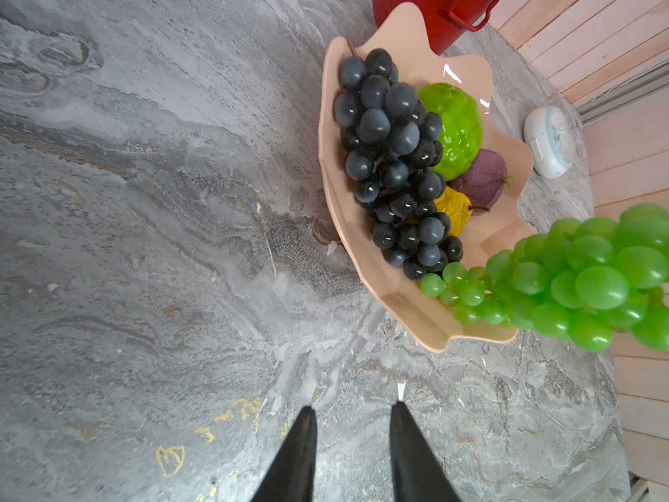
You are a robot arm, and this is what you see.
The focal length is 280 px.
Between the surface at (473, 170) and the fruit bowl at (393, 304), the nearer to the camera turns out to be the fruit bowl at (393, 304).
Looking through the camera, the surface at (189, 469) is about 16.1 centimeters away.
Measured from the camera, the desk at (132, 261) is 16.4 centimeters away.
